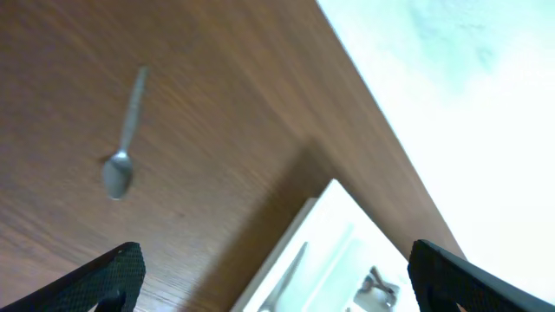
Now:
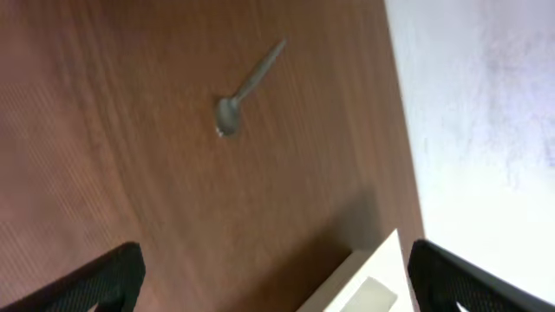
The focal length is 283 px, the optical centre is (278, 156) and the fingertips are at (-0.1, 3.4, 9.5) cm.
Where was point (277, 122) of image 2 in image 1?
[175, 143]
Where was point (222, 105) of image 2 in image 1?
[106, 169]
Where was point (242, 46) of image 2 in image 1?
[99, 100]
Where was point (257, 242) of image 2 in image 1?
[202, 238]
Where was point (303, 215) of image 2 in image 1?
[240, 199]
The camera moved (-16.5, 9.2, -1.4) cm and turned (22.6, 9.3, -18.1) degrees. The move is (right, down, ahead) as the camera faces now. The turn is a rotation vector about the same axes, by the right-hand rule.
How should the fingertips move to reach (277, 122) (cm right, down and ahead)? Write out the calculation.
Match in image 1: (175, 143)
Lens distortion: small
Corrected for the turn = (175, 143) rotated by (-22.6, -9.3, 18.1) degrees = (106, 216)
Disparity in x = 106 - 277 = -171 px
Pixels from centre = 106 - 278 = -172 px
Depth = (focal length * move right - pixels from centre * move ahead) / disparity = (283 * (-16.5) - (-172) * (-1.4)) / (-171) = (-4669.5 - 240.8) / (-171) = -4910.3 / (-171) = 28.7 cm
Right of the camera = (x - centre x) * depth / focal length = (277 - 278) * 28.7 / 283 = -0.1 cm
Down from the camera = (y - centre y) * depth / focal length = (122 - 156) * 28.7 / 283 = -3.4 cm
From the fingertips = (right, down, depth) - fingertips = (-0.1, -3.4, 28.7) - (-0.1, 3.4, 9.5) = (0.0, -6.8, 19.2) cm
Would closing now pinch that exact spot? no
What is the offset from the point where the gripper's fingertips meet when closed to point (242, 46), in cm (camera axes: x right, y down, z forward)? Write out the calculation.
Match in image 1: (99, 100)
Lens distortion: small
Corrected for the turn = (99, 100) rotated by (-22.6, -9.3, 18.1) degrees = (48, 146)
Disparity in x = 48 - 242 = -194 px
Pixels from centre = 48 - 278 = -230 px
Depth = (focal length * move right - pixels from centre * move ahead) / disparity = (283 * (-16.5) - (-230) * (-1.4)) / (-194) = (-4669.5 - 322) / (-194) = -4991.5 / (-194) = 25.7 cm
Right of the camera = (x - centre x) * depth / focal length = (242 - 278) * 25.7 / 283 = -3.3 cm
Down from the camera = (y - centre y) * depth / focal length = (46 - 156) * 25.7 / 283 = -10.0 cm
From the fingertips = (right, down, depth) - fingertips = (-3.3, -10.0, 25.7) - (-0.1, 3.4, 9.5) = (-3.2, -13.4, 16.2) cm
Would closing now pinch that exact spot? no
